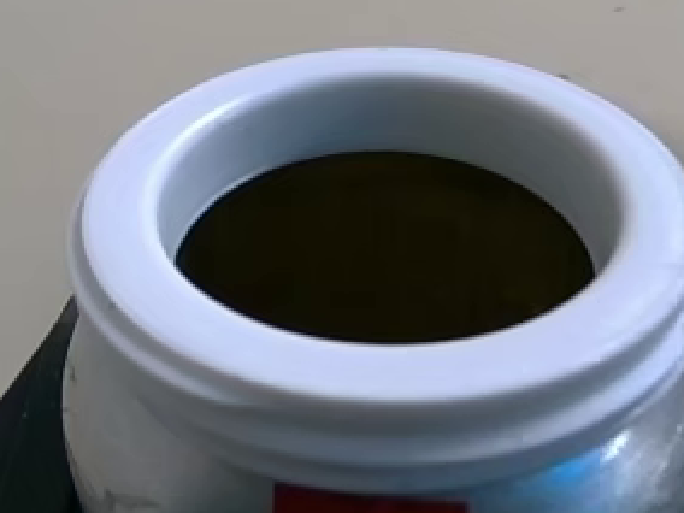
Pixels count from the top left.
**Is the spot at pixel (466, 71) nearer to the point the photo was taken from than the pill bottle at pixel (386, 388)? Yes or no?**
No.

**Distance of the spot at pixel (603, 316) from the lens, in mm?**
The camera is 66 mm from the spot at pixel (603, 316).

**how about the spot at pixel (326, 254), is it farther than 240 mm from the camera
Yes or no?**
No.

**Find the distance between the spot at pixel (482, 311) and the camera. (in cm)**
Around 9.7 cm.

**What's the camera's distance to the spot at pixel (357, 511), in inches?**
Roughly 2.6 in.

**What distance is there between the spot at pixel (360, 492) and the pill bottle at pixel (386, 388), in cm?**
The distance is about 0.8 cm.

